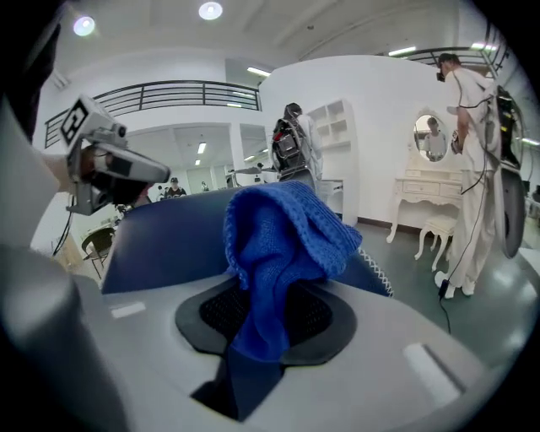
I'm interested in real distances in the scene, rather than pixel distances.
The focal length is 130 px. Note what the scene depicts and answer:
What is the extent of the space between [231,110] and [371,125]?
2.85m

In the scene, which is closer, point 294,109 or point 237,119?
point 294,109

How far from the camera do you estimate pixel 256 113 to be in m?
2.79

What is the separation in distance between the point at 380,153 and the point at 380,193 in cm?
53.9

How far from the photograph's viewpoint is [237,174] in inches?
82.50

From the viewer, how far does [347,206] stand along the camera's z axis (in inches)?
57.02

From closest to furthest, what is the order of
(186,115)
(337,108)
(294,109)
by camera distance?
1. (294,109)
2. (337,108)
3. (186,115)

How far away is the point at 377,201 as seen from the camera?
4.763 feet

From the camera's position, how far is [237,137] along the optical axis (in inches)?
105.82

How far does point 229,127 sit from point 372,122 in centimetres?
285.3

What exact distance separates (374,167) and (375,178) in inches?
5.86

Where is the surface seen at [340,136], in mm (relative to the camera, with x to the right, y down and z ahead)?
(1062, -1131, 1595)

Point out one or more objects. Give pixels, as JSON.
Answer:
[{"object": "cloth", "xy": [278, 245]}]

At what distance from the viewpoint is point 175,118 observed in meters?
1.85

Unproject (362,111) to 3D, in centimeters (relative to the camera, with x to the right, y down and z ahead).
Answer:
(125.0, -134.6, 121.1)

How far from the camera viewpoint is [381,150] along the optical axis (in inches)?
47.85

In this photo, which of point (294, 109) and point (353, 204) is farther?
point (353, 204)

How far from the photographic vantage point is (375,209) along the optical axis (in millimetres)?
1501
